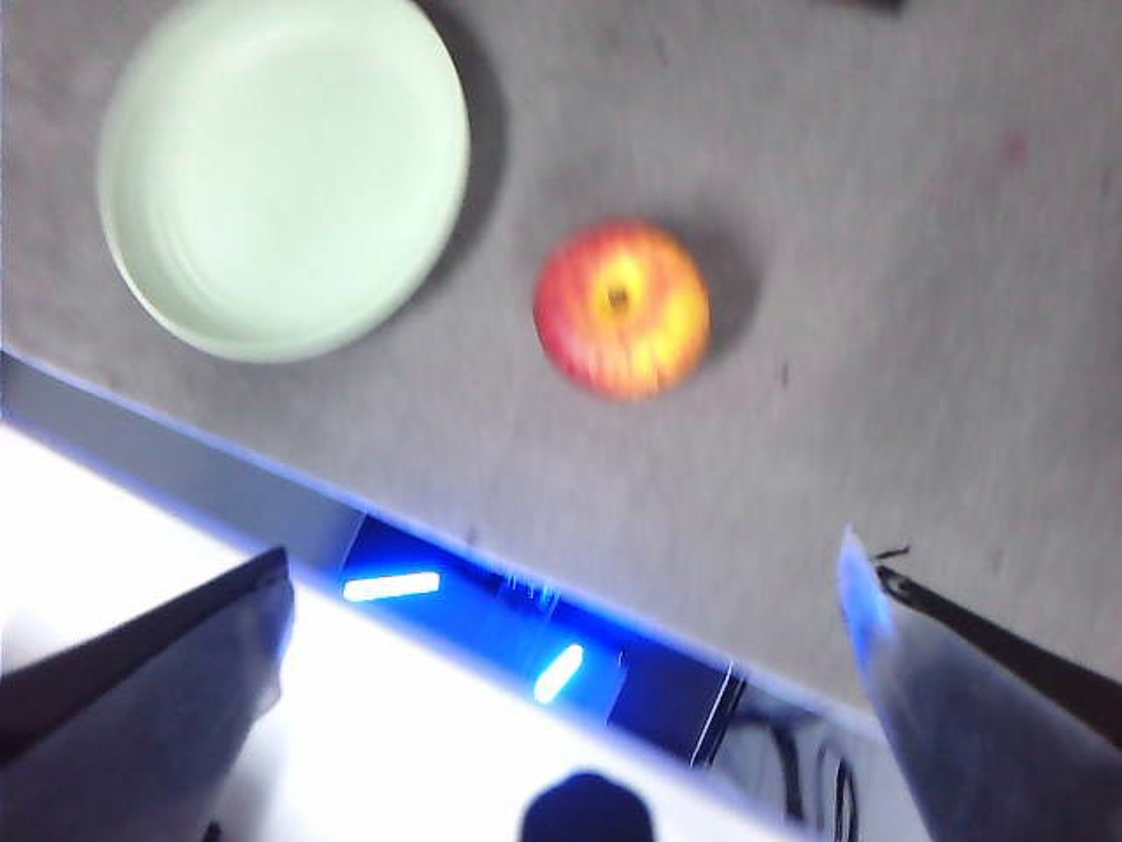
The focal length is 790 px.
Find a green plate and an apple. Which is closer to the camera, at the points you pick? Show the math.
Green plate: at (283, 165), depth ≈ 40.7 cm
Apple: at (621, 299), depth ≈ 30.5 cm
Compare the depths: 30.5 < 40.7
Answer: apple
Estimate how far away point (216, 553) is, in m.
0.40
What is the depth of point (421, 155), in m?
0.38
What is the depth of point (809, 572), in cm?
34.0
